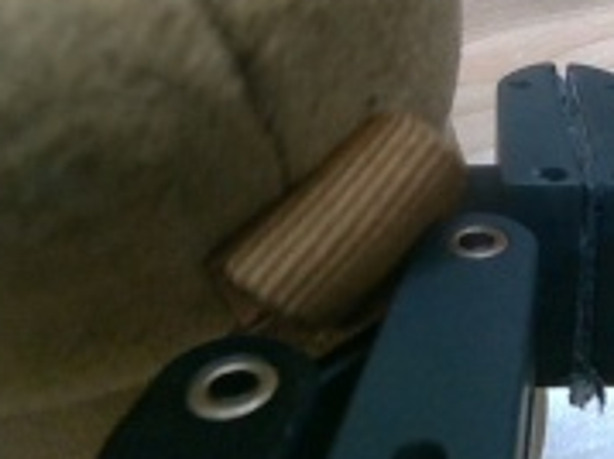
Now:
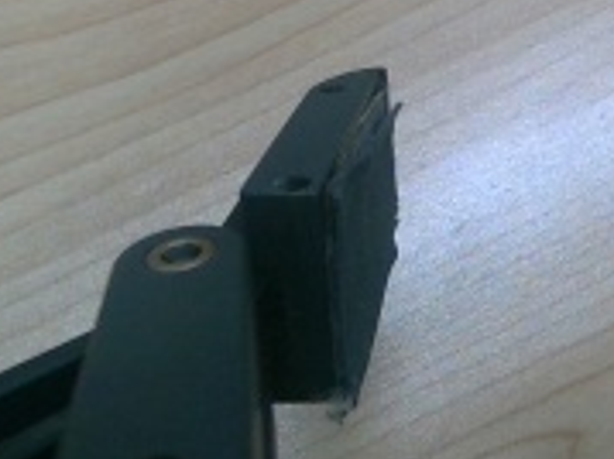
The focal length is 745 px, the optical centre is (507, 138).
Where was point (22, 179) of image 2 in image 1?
hidden
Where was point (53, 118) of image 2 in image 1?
hidden
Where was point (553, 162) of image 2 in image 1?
out of view
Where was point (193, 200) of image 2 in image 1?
hidden
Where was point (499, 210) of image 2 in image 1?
out of view
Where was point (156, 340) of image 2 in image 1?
on the gripper
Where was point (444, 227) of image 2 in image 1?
out of view
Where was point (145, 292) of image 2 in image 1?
on the gripper
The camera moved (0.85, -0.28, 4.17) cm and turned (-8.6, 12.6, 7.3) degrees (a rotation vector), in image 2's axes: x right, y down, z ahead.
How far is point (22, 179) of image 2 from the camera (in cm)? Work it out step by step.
Same point in image 1: hidden, so can't triangulate
Estimated depth ≈ 12.8 cm
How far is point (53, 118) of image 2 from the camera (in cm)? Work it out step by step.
Same point in image 1: hidden, so can't triangulate
Estimated depth ≈ 13.4 cm
